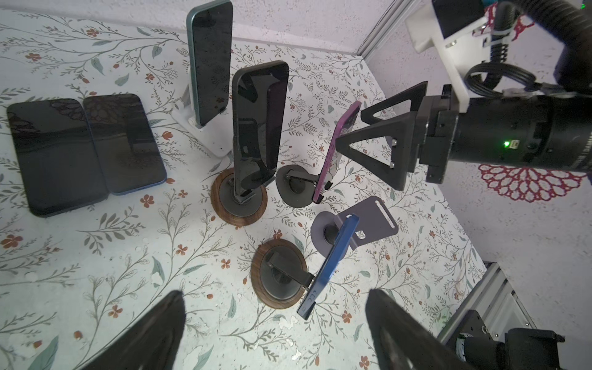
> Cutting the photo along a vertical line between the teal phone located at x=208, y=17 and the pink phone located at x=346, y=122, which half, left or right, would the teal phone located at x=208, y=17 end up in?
Left
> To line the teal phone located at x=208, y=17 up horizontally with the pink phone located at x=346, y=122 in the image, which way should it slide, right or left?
Right
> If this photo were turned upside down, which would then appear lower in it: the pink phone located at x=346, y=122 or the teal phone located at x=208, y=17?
The teal phone
